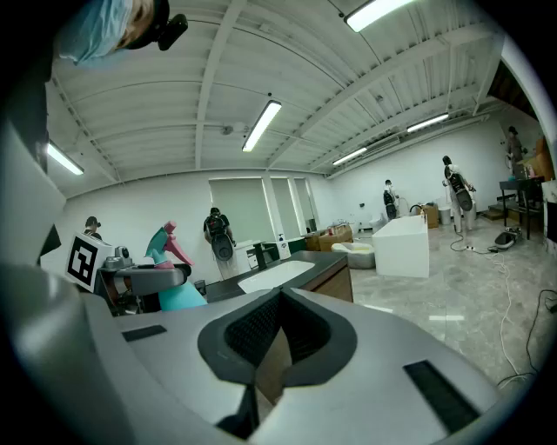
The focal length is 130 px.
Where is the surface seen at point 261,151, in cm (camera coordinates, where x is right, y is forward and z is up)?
(-48.4, 310.4, 182.0)

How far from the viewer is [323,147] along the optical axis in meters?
3.477

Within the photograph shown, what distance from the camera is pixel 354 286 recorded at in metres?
1.537

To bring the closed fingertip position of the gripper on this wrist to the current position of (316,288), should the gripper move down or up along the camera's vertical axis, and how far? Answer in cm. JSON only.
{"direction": "down", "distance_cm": 27.9}

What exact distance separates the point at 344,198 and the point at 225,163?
14.893 ft

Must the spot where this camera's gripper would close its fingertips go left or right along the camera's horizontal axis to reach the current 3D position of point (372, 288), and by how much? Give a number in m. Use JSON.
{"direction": "right", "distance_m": 1.157}

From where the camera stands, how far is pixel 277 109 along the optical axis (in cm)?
146.9

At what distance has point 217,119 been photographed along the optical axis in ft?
5.602

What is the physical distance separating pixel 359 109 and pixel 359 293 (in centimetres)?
331.5

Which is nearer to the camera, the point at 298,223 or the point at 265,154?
the point at 265,154

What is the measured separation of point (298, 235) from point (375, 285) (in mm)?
3126

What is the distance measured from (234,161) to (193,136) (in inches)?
51.28

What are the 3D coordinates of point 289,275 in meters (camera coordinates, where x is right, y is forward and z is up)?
(0.050, 0.702, -0.298)

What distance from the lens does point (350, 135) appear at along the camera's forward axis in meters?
2.929

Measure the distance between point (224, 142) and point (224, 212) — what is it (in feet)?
5.332

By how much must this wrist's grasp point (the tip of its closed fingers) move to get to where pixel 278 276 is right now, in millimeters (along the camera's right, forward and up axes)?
(-7, 619, -260)

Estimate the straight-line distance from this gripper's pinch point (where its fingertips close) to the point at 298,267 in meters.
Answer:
0.741

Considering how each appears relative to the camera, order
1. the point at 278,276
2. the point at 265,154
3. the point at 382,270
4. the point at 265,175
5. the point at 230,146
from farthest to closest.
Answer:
the point at 265,175 > the point at 265,154 > the point at 230,146 > the point at 382,270 > the point at 278,276

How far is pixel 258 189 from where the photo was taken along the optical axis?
3776 mm

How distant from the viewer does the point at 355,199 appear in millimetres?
4703

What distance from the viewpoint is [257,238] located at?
11.726ft

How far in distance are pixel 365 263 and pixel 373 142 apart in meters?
3.648

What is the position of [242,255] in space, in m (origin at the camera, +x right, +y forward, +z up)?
(-0.865, 2.873, -0.758)

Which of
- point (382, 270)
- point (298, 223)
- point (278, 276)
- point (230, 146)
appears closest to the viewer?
point (278, 276)

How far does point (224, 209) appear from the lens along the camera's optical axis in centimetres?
314.7

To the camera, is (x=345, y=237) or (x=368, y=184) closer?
(x=345, y=237)

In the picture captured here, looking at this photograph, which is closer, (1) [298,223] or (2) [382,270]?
(2) [382,270]
